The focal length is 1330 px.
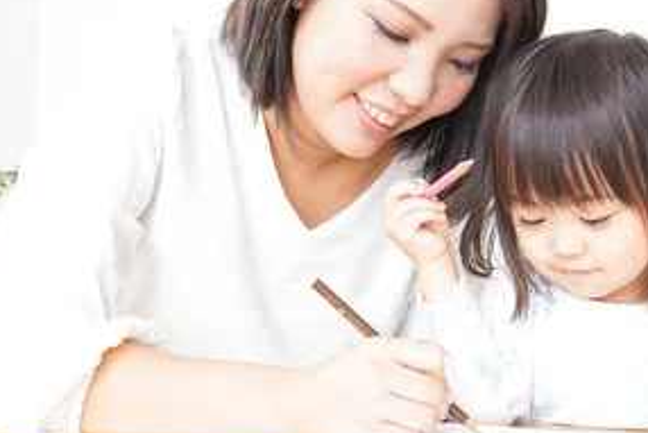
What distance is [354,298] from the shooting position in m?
1.50

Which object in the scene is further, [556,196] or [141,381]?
[556,196]

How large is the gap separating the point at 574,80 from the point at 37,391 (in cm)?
64

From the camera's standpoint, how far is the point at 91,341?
3.42 feet

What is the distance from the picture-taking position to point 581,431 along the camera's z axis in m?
1.08

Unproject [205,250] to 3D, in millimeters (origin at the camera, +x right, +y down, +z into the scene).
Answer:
(-123, 35, 1403)

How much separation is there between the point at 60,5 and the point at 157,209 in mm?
2687

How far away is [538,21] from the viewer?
1363mm

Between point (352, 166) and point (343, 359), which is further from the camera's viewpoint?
point (352, 166)

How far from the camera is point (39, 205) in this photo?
1.17 metres

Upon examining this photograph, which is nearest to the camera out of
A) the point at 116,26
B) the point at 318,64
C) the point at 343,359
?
the point at 343,359

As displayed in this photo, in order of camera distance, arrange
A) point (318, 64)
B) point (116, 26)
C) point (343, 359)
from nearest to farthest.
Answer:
point (343, 359)
point (318, 64)
point (116, 26)

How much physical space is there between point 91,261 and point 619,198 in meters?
0.53

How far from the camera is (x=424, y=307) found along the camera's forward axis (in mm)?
1351

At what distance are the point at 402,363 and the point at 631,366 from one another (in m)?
0.48

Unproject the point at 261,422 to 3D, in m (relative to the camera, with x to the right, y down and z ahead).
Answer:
(-0.04, 0.15, 0.99)

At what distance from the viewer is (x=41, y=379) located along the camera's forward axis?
39.7 inches

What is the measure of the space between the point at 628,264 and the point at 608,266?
0.03 meters

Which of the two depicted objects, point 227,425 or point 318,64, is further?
point 318,64

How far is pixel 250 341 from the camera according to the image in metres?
1.44

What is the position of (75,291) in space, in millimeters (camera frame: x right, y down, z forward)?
(-203, 61, 1119)

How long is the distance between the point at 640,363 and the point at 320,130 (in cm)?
41

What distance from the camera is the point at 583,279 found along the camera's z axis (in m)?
1.36
